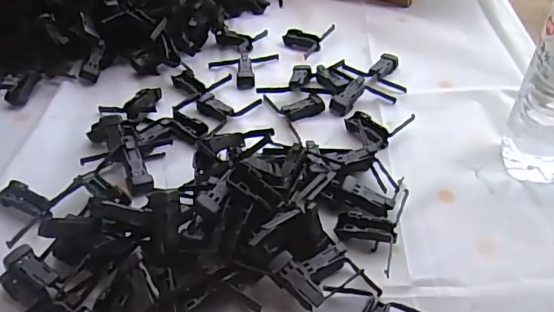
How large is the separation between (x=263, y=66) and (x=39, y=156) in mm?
262

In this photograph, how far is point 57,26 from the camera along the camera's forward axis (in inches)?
22.06

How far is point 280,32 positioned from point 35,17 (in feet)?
0.948

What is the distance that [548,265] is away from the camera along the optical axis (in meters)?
0.371

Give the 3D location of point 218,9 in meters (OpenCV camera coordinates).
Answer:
(-0.069, -0.172, 0.587)

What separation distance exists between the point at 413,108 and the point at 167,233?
11.37 inches

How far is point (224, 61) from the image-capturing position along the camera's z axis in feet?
1.937

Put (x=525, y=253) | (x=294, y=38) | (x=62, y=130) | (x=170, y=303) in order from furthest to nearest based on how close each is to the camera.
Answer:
(x=294, y=38) → (x=62, y=130) → (x=525, y=253) → (x=170, y=303)

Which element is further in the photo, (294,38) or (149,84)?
(294,38)

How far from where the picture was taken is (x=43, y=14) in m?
0.564

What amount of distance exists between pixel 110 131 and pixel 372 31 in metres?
0.348

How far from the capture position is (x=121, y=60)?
1.962 ft

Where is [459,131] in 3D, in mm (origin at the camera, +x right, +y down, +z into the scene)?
(181, -25, 492)

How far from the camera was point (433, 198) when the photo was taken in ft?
1.410

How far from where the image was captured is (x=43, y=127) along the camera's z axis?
50.3 centimetres

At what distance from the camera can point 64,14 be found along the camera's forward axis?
1.857 feet

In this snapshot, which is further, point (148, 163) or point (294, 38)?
point (294, 38)

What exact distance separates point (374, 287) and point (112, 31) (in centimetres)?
41.8

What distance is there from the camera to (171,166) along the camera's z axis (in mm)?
468

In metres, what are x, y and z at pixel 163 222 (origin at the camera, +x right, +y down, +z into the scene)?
(-0.083, 0.049, 0.363)

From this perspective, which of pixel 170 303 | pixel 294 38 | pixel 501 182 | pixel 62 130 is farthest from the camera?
pixel 294 38

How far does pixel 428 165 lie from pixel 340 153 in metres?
0.085

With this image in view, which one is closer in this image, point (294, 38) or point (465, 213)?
point (465, 213)
